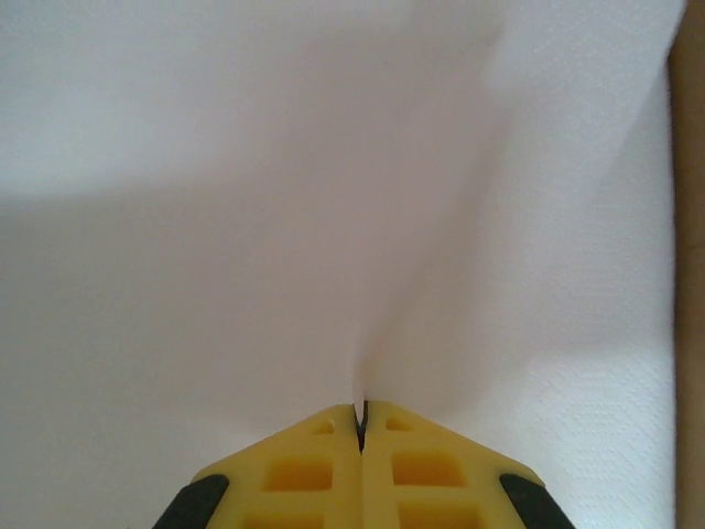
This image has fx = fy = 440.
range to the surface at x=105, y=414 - 11.9 cm
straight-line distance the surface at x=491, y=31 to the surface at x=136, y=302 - 12.2 cm
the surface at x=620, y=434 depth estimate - 11.2 cm
